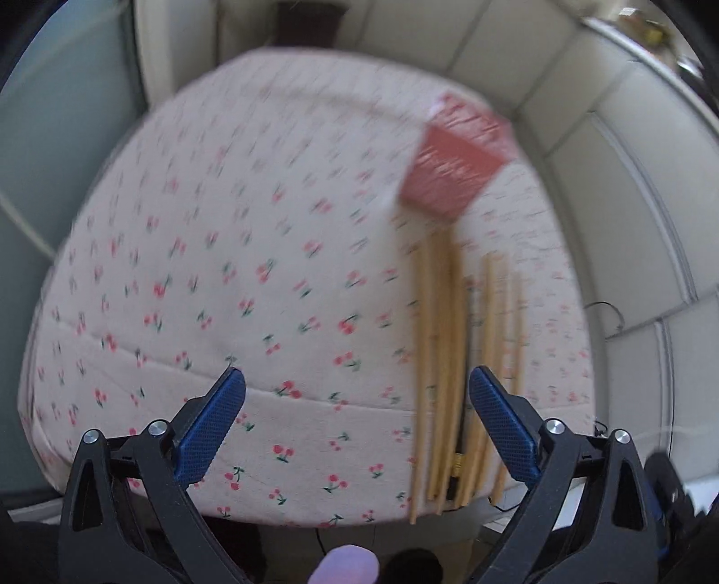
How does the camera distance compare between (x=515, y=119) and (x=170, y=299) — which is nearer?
(x=170, y=299)

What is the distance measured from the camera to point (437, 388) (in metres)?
0.220

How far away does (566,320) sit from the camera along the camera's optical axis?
0.297 metres

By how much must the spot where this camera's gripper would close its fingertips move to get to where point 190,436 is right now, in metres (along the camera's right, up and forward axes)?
(-0.048, -0.006, -0.069)

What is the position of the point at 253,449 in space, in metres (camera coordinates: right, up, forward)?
(-0.077, -0.112, 0.167)

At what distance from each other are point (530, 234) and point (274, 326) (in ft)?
1.155

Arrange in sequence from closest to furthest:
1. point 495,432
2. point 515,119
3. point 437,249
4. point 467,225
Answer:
point 495,432 → point 437,249 → point 467,225 → point 515,119

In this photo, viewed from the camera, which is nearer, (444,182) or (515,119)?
(444,182)

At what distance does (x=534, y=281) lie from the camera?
11.88 inches

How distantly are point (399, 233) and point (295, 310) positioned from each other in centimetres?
12.9

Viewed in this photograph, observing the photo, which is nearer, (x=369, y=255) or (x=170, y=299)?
(x=170, y=299)

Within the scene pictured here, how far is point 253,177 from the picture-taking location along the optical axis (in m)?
0.253

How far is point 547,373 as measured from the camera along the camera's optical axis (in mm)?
257

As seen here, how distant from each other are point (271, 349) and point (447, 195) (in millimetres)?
213

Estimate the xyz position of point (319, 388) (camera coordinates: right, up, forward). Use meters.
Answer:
(-0.029, -0.071, 0.197)

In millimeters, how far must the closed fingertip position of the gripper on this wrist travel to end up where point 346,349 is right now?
84

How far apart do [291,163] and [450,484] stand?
1.154 ft

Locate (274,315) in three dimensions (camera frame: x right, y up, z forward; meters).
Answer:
(-0.066, -0.017, 0.209)

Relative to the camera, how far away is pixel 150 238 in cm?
20.1

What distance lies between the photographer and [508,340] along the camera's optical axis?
258mm

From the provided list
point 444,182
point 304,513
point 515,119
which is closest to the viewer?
point 304,513

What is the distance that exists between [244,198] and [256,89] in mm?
239

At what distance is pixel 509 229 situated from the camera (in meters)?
0.324

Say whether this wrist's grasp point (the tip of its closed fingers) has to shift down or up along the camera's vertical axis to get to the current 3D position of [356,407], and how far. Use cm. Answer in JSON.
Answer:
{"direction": "down", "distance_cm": 5.2}

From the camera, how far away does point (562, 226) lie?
2.554 feet

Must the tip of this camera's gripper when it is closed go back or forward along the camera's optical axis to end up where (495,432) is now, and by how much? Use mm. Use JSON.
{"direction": "back", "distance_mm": 52}

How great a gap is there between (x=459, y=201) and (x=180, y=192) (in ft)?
0.929
